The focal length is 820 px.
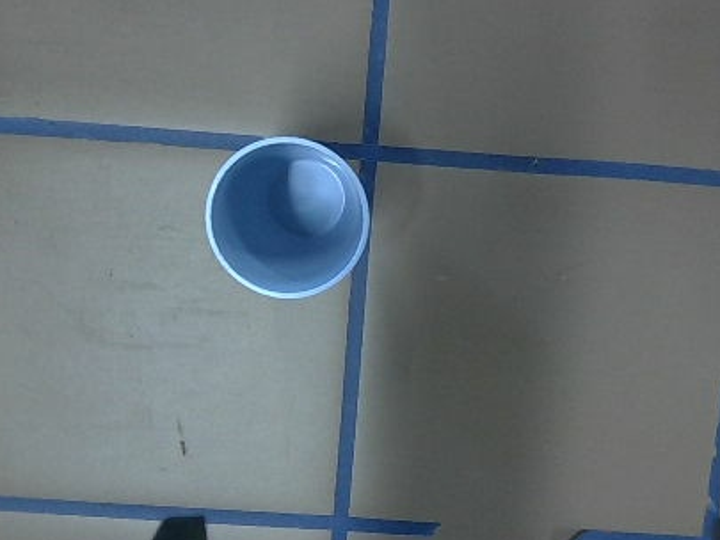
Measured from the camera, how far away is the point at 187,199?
49.9 cm

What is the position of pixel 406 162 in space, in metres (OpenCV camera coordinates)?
(0.028, -0.065, 0.494)

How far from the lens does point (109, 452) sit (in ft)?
1.727

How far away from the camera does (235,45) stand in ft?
1.581

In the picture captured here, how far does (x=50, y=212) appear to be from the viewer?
500mm

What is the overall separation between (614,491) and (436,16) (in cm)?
31.8

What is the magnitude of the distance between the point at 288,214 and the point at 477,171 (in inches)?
4.59

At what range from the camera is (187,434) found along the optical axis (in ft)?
1.721

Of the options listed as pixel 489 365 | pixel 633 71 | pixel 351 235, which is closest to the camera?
pixel 351 235

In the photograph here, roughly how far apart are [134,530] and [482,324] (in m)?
0.257

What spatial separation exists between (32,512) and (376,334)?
245 millimetres

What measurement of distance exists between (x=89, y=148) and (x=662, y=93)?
34.3cm

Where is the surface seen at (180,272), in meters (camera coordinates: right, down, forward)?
(-0.109, 0.001, 0.507)

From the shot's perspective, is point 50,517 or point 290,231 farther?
point 50,517

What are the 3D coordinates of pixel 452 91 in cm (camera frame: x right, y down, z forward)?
(5.5, -10.6, 48.5)

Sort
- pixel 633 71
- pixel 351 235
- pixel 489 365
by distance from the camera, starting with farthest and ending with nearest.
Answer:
pixel 489 365 > pixel 633 71 > pixel 351 235

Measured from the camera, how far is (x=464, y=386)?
518 mm

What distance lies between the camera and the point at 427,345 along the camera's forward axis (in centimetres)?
51.3

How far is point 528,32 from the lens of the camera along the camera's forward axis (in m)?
0.479

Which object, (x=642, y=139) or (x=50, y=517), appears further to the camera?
(x=50, y=517)

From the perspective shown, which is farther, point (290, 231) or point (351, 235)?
point (290, 231)

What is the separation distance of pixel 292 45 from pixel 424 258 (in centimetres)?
15.0

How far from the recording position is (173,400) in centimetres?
52.1
